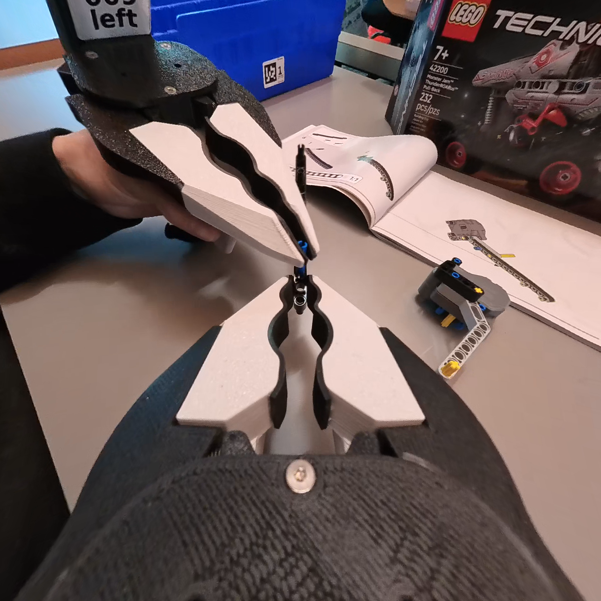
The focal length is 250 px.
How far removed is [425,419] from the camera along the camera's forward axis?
0.064 m

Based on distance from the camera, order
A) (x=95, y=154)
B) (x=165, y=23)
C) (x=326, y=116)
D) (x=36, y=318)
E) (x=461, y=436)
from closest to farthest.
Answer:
(x=461, y=436)
(x=95, y=154)
(x=36, y=318)
(x=326, y=116)
(x=165, y=23)

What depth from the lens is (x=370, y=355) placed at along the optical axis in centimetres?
8.2

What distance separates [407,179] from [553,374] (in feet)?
0.650

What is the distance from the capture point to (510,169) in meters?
0.262

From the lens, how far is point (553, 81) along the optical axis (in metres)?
0.207

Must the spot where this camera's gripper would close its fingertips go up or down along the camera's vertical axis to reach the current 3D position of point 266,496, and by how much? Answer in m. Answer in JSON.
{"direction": "down", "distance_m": 0.051}

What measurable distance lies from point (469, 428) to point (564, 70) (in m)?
0.305

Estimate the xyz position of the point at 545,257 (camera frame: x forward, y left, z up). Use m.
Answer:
(0.221, -0.215, 0.038)

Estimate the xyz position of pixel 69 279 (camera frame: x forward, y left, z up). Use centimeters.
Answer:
(21.1, 19.4, 1.8)

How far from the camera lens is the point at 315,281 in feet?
0.405

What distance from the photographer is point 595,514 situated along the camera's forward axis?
5.15 inches

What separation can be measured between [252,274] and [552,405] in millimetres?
225

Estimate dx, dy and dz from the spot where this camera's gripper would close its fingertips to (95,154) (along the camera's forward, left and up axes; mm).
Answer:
(4, 127, 76)

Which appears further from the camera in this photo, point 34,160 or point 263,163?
point 34,160

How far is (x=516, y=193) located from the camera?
0.892 ft

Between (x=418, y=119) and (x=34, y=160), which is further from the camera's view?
(x=418, y=119)

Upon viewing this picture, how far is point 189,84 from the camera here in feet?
0.449

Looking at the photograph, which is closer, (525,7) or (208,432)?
(208,432)

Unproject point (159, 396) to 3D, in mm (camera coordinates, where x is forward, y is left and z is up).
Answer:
(69, 38, -26)

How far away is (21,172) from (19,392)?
14.6 centimetres

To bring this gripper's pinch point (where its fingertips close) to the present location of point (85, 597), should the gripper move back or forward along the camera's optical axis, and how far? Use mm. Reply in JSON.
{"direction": "back", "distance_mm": 116}

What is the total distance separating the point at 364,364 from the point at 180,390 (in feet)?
0.179

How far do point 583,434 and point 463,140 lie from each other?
0.280 meters

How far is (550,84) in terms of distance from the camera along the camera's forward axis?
209mm

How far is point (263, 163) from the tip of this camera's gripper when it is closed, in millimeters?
64

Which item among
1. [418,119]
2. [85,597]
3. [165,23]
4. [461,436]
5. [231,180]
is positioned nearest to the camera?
[85,597]
